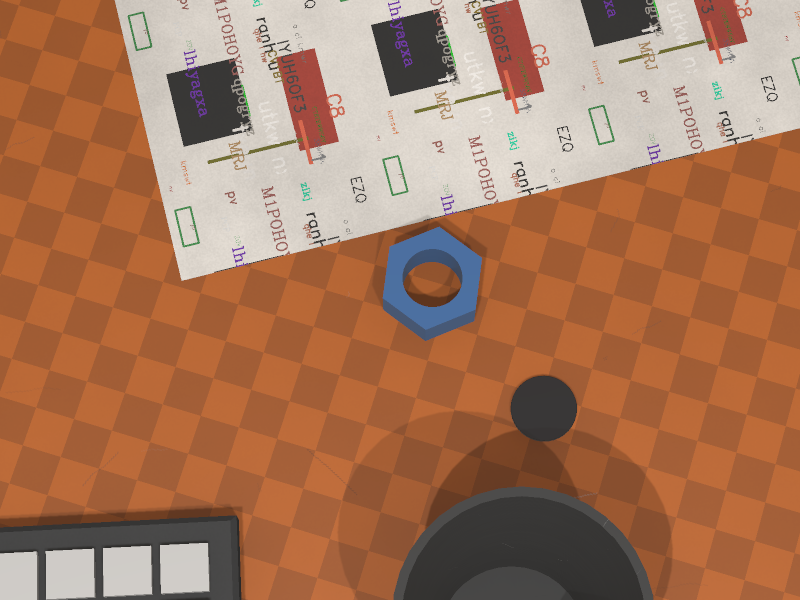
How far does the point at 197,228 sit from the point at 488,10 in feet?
0.434

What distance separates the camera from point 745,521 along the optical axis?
2.428 feet

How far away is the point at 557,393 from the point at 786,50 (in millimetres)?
152

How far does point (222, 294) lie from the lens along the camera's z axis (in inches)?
29.95

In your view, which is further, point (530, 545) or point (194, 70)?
point (194, 70)

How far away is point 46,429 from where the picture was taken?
0.749 meters

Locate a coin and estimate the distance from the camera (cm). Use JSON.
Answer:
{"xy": [543, 408], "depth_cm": 74.8}

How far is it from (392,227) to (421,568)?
0.145m

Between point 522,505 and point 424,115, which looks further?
point 424,115

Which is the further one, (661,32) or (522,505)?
(661,32)

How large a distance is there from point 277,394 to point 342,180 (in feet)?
0.265

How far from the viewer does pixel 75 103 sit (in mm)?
778

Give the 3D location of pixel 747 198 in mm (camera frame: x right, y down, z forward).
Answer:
(123, -36, 768)

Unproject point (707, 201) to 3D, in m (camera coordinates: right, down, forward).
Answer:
(0.109, -0.035, 0.768)

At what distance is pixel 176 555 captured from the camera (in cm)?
72.1

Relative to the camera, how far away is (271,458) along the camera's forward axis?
29.38 inches

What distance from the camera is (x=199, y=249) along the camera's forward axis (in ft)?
2.508

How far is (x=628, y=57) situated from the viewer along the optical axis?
78.1cm
